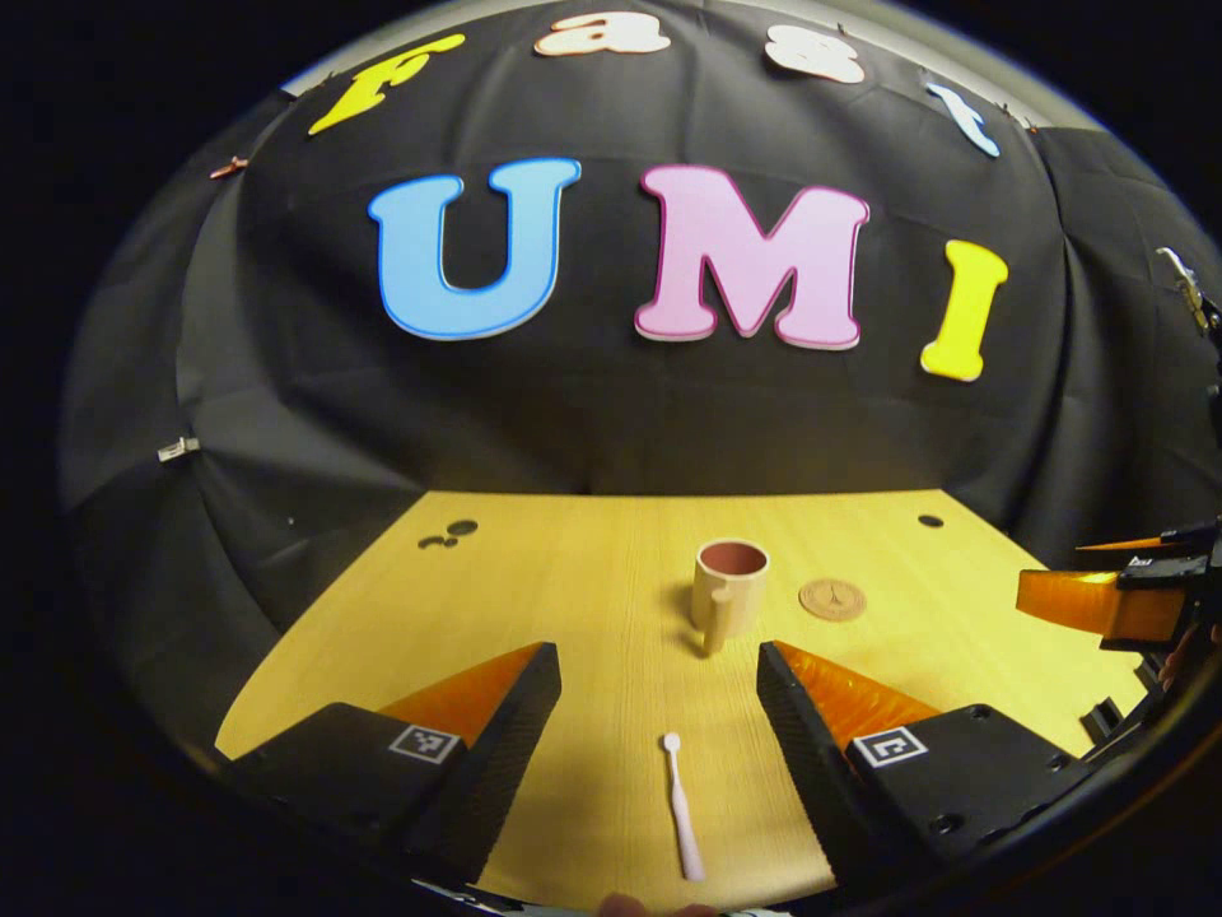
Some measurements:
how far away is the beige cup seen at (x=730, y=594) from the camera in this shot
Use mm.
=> 353 mm.
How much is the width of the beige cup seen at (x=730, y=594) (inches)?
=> 2.6 in.
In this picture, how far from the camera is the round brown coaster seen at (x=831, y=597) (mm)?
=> 467 mm.
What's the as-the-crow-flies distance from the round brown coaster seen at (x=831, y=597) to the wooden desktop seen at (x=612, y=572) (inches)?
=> 11.4 in.
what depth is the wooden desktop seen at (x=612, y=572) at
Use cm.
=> 51.6 cm.
